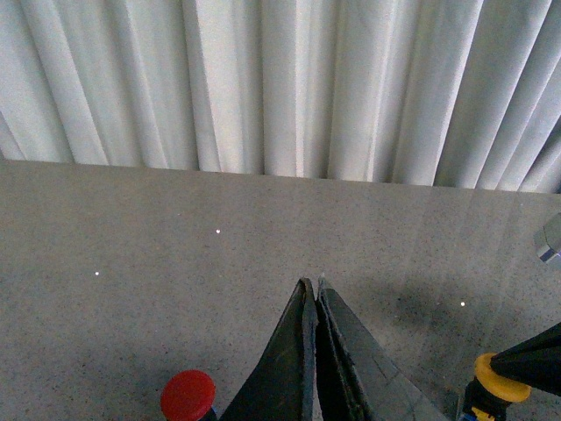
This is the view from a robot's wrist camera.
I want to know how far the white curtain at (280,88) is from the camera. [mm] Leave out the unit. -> 616
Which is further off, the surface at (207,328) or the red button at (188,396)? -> surface at (207,328)
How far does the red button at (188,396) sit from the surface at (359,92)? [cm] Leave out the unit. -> 53.8
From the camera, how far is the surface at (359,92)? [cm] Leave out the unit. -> 60.7
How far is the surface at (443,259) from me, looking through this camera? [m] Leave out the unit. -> 0.497
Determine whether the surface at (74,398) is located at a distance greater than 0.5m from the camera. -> No.
